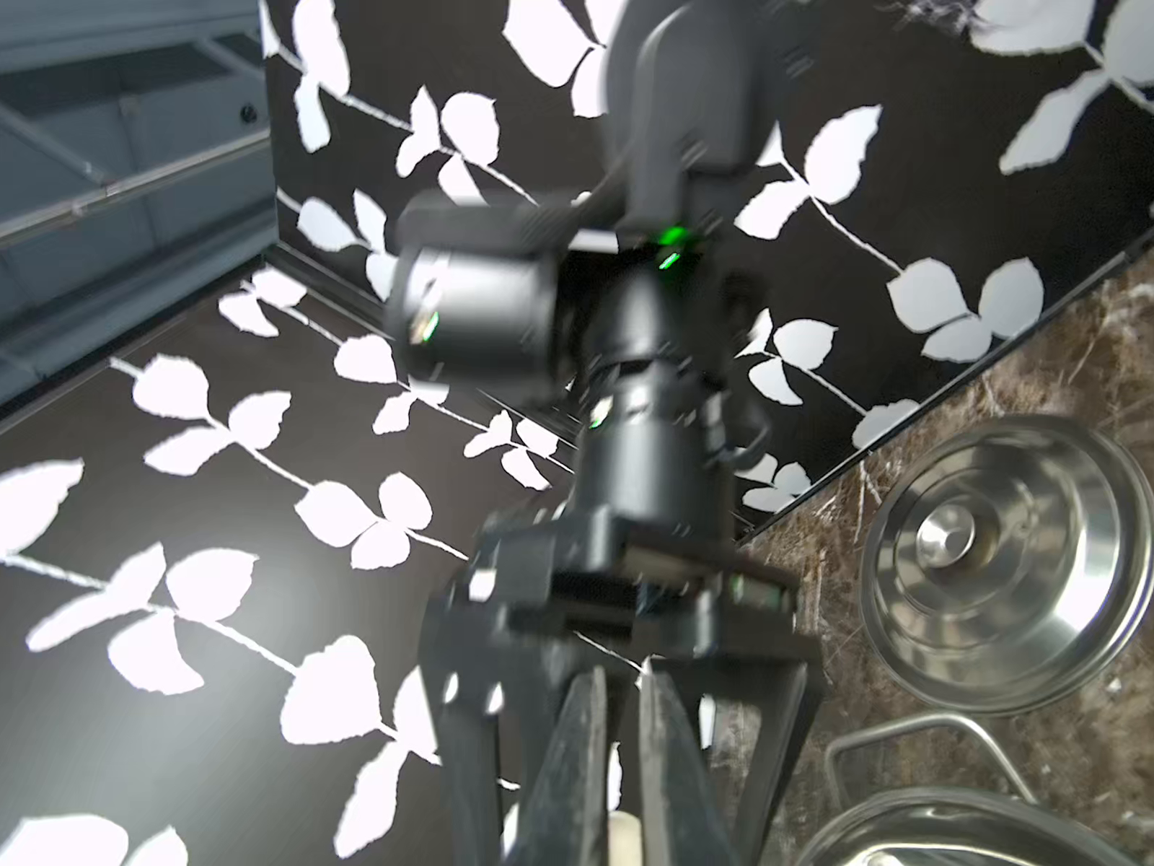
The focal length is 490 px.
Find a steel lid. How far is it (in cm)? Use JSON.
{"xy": [1013, 539], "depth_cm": 39.8}
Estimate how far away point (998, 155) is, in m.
0.485
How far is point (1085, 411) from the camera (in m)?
0.412
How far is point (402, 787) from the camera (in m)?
0.530
